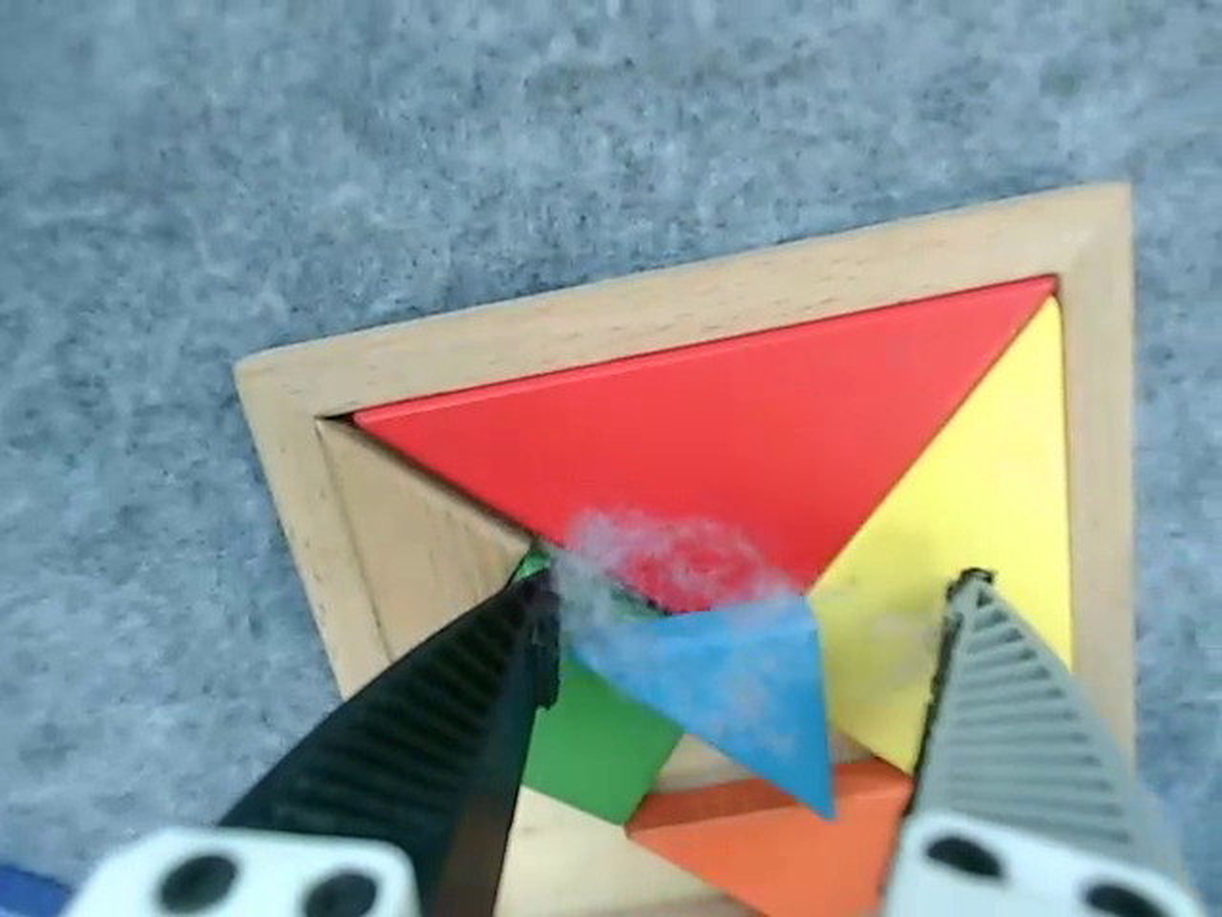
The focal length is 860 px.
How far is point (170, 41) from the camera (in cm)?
11.2
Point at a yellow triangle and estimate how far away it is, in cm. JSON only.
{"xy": [982, 501], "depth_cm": 12.2}
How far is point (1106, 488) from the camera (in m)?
0.121
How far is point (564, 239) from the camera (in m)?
0.119
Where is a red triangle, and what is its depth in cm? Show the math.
Location: (770, 434)
Edges: (703, 344), (752, 596)
Apparent size = √((752 - 703)² + (596 - 344)²) = 257 px
Real size ≈ 3.7 cm
Distance from the camera = focal length × real size / apparent size = 860 × 3.7 / 257 = 12.4 cm
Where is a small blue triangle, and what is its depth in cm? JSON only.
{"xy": [732, 673], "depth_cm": 11.9}
